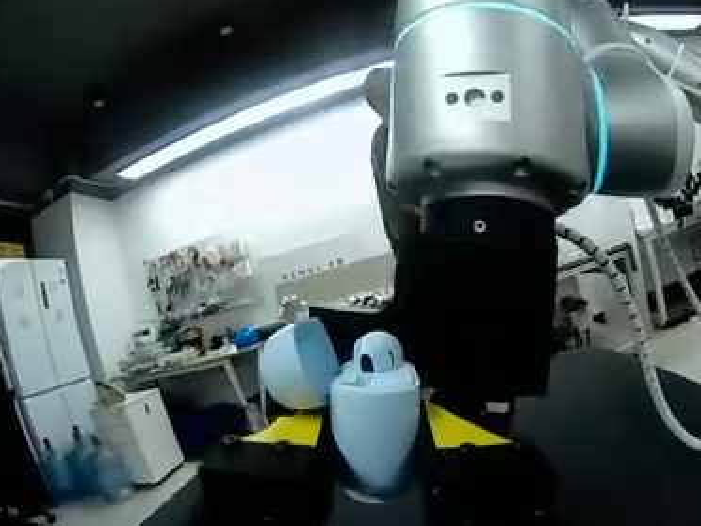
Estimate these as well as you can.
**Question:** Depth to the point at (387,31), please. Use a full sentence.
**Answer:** The z-distance from the camera to the point at (387,31) is 2.92 m.

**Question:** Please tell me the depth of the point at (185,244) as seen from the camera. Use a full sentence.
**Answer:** Seen from the camera, the point at (185,244) lies at a depth of 3.52 m.

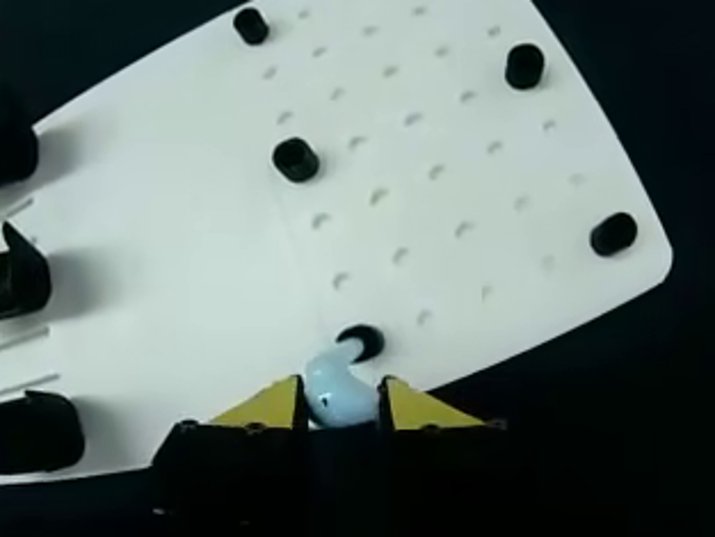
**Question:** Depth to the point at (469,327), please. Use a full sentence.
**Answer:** The z-distance from the camera to the point at (469,327) is 0.14 m.

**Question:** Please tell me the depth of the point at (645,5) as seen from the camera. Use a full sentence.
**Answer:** Seen from the camera, the point at (645,5) lies at a depth of 0.15 m.

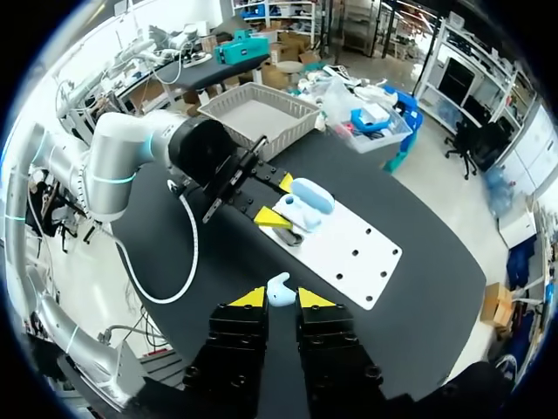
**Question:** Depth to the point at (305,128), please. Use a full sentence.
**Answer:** The z-distance from the camera to the point at (305,128) is 0.50 m.

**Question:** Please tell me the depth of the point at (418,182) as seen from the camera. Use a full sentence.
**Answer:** Seen from the camera, the point at (418,182) lies at a depth of 1.37 m.

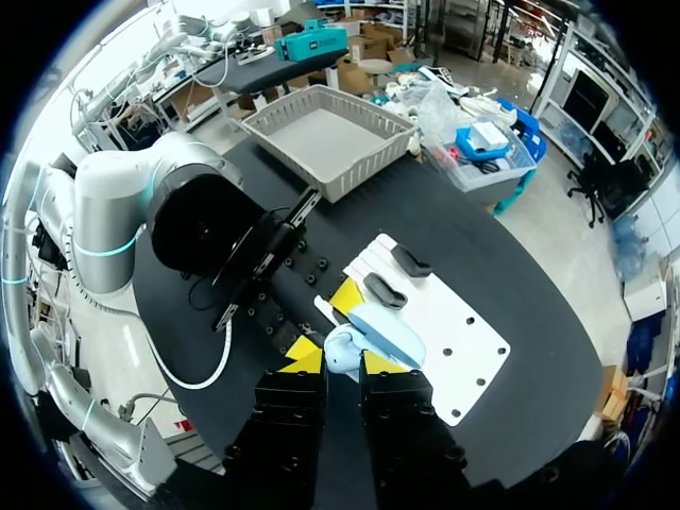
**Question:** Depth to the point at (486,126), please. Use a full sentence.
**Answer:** The z-distance from the camera to the point at (486,126) is 0.51 m.

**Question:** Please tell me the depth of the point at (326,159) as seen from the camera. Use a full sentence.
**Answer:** Seen from the camera, the point at (326,159) lies at a depth of 0.45 m.

